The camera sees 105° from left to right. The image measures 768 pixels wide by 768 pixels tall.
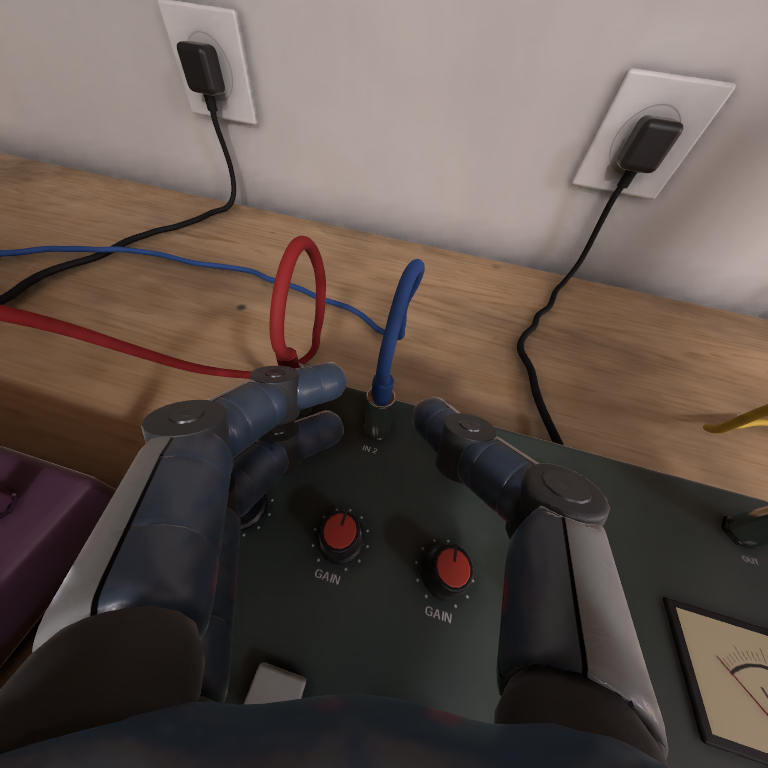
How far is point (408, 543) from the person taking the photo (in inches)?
4.90

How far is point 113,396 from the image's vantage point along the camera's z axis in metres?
0.206

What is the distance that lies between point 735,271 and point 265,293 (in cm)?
51.7

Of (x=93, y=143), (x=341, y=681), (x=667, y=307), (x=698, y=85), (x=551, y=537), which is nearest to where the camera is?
(x=551, y=537)

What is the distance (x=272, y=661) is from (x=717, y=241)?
1.687 feet

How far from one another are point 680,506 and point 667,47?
34.9 cm

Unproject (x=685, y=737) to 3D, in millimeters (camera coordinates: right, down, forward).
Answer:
(98, 115, 96)

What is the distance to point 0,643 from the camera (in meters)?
0.116

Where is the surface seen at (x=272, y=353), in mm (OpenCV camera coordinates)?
(-92, -25, 244)

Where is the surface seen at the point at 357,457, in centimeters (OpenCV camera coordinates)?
(-1.3, 3.6, 14.6)

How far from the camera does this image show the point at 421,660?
0.335 ft

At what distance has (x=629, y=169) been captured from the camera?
0.884 feet

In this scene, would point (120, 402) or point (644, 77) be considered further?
point (644, 77)

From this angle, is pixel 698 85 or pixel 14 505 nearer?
pixel 14 505

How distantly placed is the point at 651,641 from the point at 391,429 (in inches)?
5.10

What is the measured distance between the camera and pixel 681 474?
20.7 cm

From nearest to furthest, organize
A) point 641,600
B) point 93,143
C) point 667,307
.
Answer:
point 641,600 → point 667,307 → point 93,143

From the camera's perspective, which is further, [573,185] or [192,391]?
[573,185]

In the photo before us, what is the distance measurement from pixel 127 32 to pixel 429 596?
58.0 centimetres

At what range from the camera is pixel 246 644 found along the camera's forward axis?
10.1 cm

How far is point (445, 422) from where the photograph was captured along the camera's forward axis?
0.105m

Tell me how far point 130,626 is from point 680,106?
0.441 metres

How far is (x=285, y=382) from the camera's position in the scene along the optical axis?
97 millimetres
